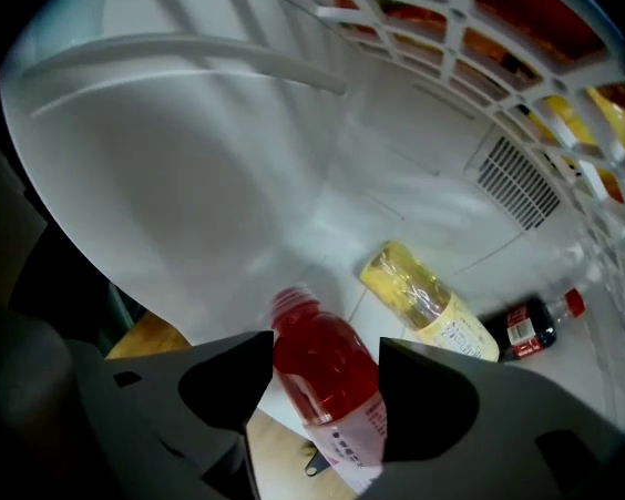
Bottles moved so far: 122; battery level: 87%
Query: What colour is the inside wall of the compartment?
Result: The inside wall is white.
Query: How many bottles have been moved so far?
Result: So far, 122 bottles have been moved.
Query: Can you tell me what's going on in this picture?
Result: A dark two-jawed gripper holds a bottle of red liquid at a white compartment, with two more bottles lying inside and a white lattice basket above.
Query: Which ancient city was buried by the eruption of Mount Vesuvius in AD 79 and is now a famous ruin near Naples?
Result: That city was Pompeii.
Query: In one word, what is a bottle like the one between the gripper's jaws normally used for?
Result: Drinking
Query: Is the point at [369, 329] more in the foreground than the spot at pixel [424, 302]? (yes/no)
Result: no
